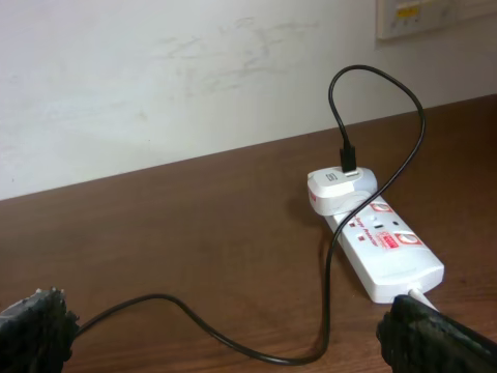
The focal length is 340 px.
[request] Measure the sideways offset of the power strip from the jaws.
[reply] About 141 mm right.
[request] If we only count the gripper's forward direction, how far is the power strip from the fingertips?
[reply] 159 mm more.
